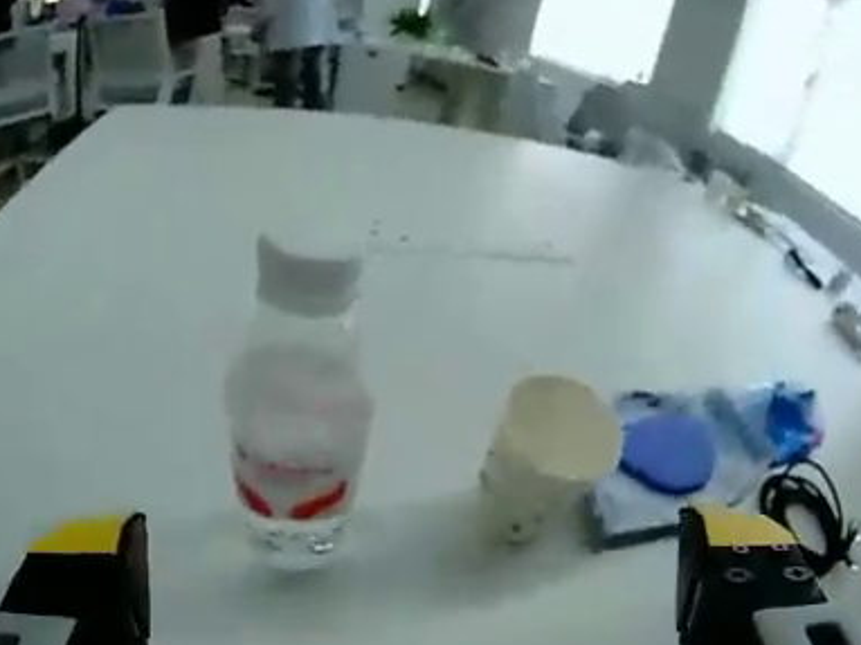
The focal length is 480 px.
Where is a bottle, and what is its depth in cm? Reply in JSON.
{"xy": [297, 401], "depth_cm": 14.2}
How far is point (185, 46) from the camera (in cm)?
210.4
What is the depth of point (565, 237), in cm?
63.1
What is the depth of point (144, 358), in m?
0.310
